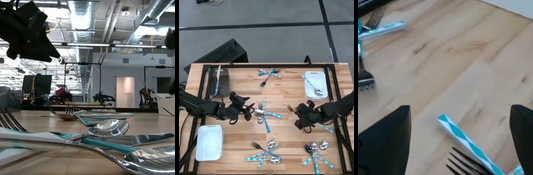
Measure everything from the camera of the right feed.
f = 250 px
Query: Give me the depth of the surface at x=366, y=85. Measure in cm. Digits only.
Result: 32.4
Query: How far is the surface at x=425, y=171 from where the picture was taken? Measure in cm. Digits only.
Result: 24.9
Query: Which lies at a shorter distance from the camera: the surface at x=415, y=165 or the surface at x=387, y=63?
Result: surface at x=415, y=165
